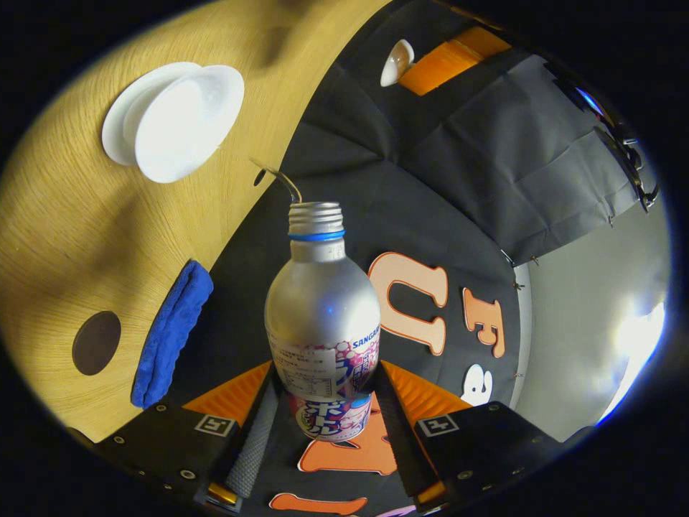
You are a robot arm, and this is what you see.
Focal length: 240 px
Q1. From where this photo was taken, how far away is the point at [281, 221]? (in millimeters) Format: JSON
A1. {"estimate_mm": 531}

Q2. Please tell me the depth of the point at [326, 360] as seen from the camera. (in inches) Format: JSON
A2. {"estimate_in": 3.5}

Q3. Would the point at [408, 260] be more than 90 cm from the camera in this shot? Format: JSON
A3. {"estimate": false}

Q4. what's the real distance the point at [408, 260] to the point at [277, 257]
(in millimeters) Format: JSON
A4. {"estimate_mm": 349}

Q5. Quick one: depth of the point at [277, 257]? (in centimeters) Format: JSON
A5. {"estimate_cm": 49.4}

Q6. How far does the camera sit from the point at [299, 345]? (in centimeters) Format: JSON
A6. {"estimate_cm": 8.9}

